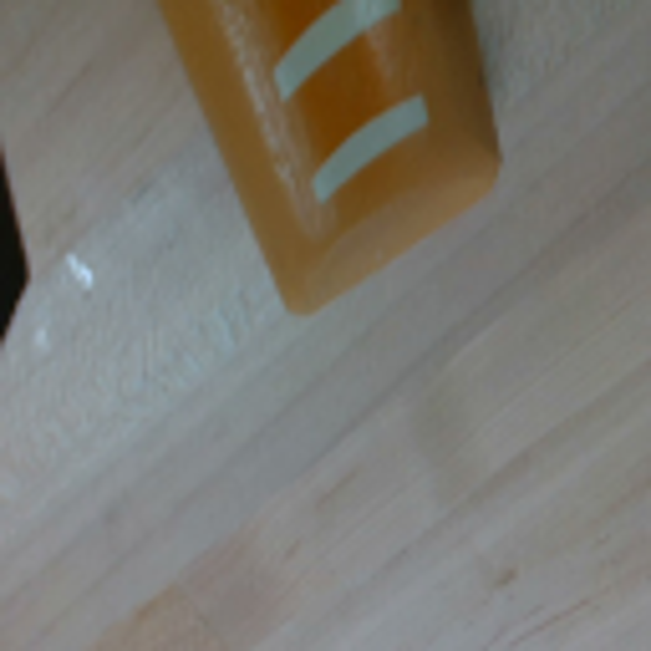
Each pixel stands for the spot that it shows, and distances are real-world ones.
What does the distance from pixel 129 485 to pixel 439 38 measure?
11.4cm

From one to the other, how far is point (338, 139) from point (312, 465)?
79 mm

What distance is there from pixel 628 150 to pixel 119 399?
0.126 m

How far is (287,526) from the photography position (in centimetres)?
17.8

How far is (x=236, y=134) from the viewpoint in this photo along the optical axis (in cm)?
11.5

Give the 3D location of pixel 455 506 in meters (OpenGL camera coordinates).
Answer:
(0.037, -0.039, -0.182)

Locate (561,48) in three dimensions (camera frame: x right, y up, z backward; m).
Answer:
(0.048, 0.042, -0.130)

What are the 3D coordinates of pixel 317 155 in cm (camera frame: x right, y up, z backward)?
(-0.2, 2.3, -11.2)

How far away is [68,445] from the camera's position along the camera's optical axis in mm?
158

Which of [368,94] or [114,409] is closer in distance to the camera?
[368,94]

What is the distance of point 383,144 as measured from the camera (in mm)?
111

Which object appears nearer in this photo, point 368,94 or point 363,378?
point 368,94

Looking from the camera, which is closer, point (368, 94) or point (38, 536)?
point (368, 94)

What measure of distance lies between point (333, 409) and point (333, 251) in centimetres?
5.0

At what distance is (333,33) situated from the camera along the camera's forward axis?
10.5 cm

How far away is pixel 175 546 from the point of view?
177 mm

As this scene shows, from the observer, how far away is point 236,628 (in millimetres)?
194

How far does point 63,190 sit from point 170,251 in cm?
2.3

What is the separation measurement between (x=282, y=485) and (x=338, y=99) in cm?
9.0

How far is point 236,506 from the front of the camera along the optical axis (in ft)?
0.567

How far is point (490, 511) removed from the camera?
18.4 centimetres
